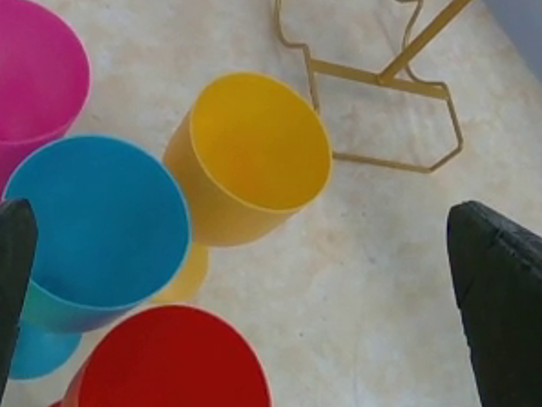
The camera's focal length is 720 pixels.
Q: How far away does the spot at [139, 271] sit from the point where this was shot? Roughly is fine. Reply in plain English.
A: 34 centimeters from the camera.
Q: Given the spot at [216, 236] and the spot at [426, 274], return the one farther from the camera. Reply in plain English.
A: Farther: the spot at [426, 274]
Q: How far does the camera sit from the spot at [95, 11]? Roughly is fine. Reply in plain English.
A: Around 56 centimeters.
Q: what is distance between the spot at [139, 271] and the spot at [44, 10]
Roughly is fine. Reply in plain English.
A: Best guess: 14 centimeters.
